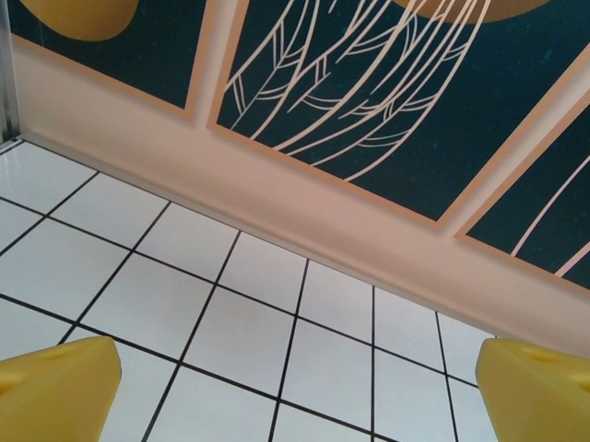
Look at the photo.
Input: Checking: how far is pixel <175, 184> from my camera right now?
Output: about 51.2cm
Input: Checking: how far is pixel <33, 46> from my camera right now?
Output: about 43.1cm
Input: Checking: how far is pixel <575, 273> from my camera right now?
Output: about 48.2cm
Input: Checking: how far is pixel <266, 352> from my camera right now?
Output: about 37.7cm
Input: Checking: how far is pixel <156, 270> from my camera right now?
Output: about 39.9cm
